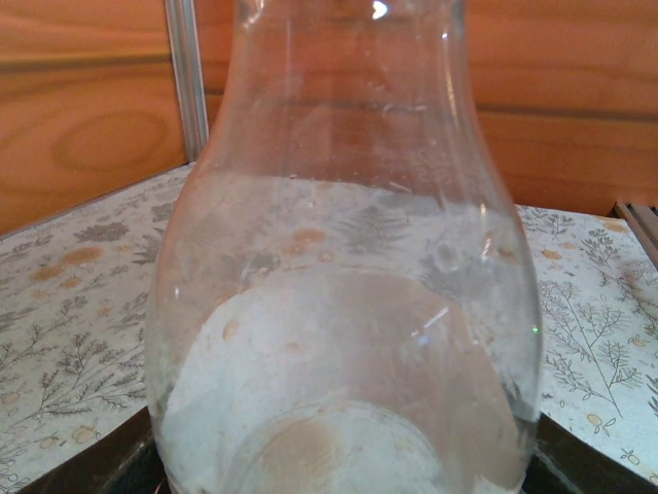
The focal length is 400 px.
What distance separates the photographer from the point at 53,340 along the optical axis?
31.5 cm

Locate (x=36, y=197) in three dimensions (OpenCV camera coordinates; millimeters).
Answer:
(-407, -68, 551)

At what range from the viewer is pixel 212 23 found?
69.1 centimetres

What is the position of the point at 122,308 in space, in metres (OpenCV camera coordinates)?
(-0.183, 0.055, 0.352)

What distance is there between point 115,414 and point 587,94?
0.643 m

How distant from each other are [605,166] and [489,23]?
25.9 centimetres

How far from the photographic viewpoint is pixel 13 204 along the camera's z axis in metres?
0.525

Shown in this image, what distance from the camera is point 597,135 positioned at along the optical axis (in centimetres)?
55.4

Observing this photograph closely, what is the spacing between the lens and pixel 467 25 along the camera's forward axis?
1.806 feet

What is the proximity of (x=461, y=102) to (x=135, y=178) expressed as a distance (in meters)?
0.555

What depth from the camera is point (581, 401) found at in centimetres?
26.5

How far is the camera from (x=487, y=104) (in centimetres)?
58.3

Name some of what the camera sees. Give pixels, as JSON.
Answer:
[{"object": "clear bottle", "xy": [345, 256]}]

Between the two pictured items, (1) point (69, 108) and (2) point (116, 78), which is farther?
(2) point (116, 78)

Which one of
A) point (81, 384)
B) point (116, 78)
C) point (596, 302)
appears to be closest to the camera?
point (81, 384)

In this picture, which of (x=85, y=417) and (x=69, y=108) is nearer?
(x=85, y=417)

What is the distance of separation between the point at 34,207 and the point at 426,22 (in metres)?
0.599

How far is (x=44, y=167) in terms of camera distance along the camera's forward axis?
554mm
